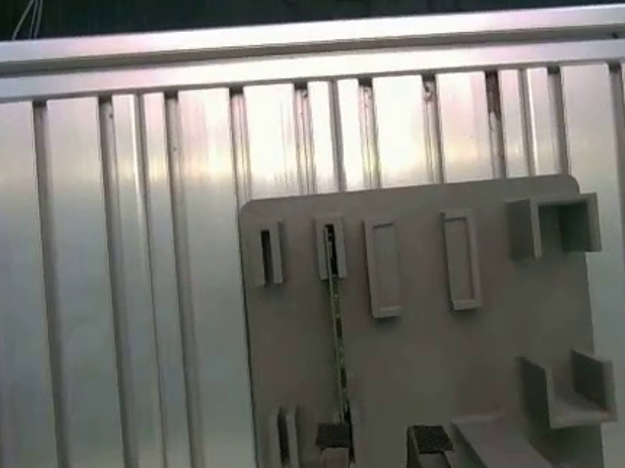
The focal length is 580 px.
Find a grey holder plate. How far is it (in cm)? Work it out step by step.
Position in the image: (464, 281)
Endpoints: (253, 380), (591, 351)
Size in the image = sqrt((591 - 253)^2 + (380 - 351)^2) = 339 px
Real size: about 20.5 cm
Depth = focal length * real size / size in the image = 580 * 20.5 / 339 = 35.1 cm
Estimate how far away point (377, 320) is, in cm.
34.4
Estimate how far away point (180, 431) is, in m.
0.34
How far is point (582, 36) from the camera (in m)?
0.36
